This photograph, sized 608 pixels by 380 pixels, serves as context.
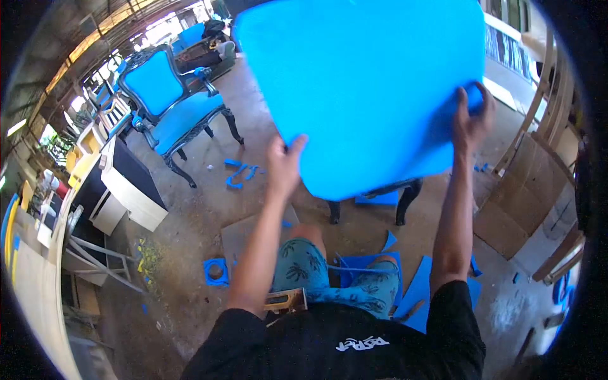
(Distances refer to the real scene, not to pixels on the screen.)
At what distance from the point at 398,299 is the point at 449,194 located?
1.973 ft

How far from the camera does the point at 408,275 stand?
0.737m

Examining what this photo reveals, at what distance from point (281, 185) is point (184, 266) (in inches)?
43.16

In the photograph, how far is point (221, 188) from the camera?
4.461ft

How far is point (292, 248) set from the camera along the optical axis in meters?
0.603

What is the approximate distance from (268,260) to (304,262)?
251 mm

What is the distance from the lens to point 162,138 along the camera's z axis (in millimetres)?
1047

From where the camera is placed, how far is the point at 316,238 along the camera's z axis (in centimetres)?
67.9

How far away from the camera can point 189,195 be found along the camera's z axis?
1386mm

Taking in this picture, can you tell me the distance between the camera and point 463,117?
22.8 centimetres

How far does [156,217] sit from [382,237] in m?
1.560

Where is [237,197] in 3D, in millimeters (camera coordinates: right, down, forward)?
(-391, 74, 1273)

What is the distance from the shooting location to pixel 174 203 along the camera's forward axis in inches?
54.57

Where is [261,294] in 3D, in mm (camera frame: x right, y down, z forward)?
(-65, 203, 323)

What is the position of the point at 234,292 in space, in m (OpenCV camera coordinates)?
(-0.116, 0.200, 0.318)

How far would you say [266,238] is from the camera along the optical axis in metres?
0.350
